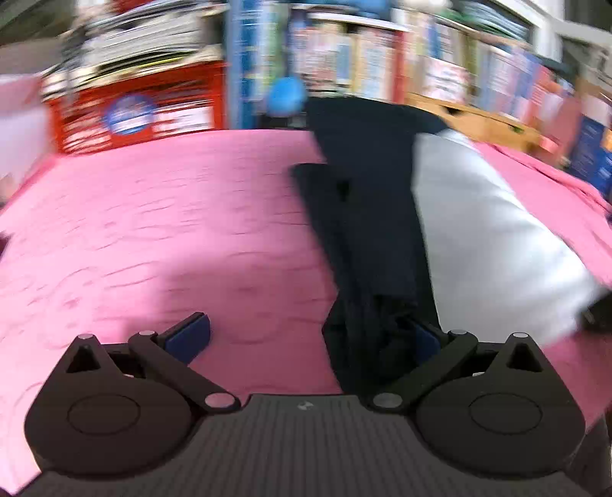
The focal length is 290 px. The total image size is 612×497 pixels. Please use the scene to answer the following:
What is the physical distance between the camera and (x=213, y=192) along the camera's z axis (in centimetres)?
28.4

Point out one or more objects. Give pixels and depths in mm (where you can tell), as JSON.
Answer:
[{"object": "white panel", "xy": [493, 233]}, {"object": "pink towel", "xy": [153, 229], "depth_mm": 231}, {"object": "wooden drawer box", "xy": [481, 121], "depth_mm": 545}, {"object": "red crate", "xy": [133, 110], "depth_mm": 398}]

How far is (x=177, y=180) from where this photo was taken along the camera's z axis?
30.9 cm

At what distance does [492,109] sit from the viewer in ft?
1.805

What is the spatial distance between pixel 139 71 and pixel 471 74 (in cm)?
72.2

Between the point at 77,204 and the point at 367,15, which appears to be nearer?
the point at 77,204

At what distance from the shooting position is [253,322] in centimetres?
16.4

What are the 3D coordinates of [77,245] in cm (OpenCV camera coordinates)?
(-21.4, -0.3, 20.7)

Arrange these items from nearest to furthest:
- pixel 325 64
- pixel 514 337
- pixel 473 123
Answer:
pixel 514 337, pixel 325 64, pixel 473 123

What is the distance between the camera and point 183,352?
104 mm

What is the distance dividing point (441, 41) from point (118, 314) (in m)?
0.759

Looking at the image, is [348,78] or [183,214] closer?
[183,214]

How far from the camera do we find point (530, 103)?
0.553 m

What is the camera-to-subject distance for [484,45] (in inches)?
18.34

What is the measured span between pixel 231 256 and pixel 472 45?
74.2cm

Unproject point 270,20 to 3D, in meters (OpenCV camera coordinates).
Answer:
(-0.060, -0.395, 0.379)

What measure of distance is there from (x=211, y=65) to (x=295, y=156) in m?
0.226

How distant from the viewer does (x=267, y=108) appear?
45.9 centimetres
